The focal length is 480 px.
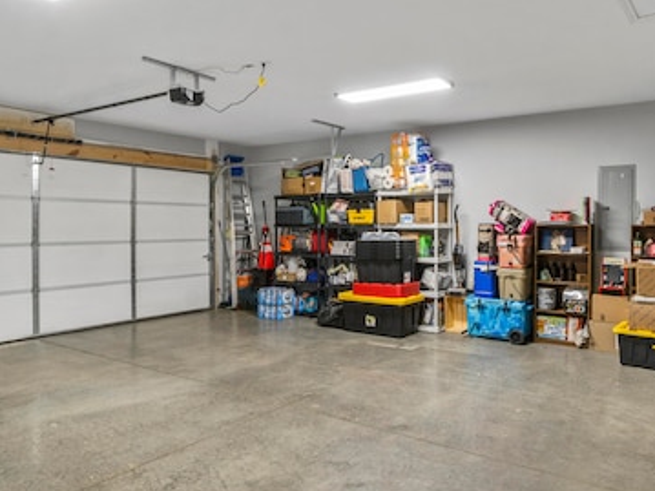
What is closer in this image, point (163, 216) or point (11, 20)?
point (11, 20)

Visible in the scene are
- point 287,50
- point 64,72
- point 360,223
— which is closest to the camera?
point 287,50

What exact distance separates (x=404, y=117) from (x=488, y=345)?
3.17 m

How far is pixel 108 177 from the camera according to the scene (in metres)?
7.56

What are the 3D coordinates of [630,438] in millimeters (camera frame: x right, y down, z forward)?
(2032, 1297, 2959)

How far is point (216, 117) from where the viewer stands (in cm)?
671

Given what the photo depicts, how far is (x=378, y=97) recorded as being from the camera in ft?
17.5

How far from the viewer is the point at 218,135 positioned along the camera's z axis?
8272 mm

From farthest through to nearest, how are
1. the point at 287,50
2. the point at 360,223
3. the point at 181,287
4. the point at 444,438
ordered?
the point at 181,287 → the point at 360,223 → the point at 287,50 → the point at 444,438

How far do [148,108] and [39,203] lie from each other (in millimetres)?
2011

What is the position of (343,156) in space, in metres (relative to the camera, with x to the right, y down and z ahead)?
(0.32, -1.48, 7.86)

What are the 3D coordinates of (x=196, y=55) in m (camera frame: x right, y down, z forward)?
(-1.06, -1.61, 4.21)

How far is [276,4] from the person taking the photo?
315 centimetres

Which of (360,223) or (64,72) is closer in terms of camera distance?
(64,72)

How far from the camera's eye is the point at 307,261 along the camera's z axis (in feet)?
27.0

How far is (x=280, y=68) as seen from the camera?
14.7ft

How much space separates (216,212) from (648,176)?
6.83 metres

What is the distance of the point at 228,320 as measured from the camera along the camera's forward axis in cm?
781

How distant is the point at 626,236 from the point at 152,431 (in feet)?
17.1

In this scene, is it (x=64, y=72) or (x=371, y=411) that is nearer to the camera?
(x=371, y=411)

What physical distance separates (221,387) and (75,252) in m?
3.95

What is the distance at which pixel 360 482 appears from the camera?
2.70 meters

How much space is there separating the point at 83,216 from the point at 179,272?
170 centimetres
